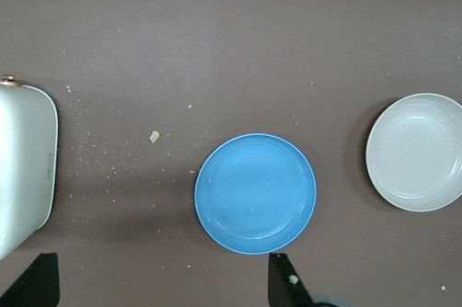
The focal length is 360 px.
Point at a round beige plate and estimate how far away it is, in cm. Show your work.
Position in the image: (422, 153)
Endpoints: (421, 93), (421, 211)
Span in the image = 211 - 93 = 118 px
Actual span ≈ 19.9 cm
Depth = focal length · actual span / span in the image = 360 · 19.9 / 118 = 60.7 cm
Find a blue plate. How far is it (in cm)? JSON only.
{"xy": [255, 192], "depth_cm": 59.0}
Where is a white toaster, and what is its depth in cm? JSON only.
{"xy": [19, 168], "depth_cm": 42.7}
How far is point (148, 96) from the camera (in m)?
0.575
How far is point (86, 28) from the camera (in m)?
0.561
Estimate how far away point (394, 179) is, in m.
0.597
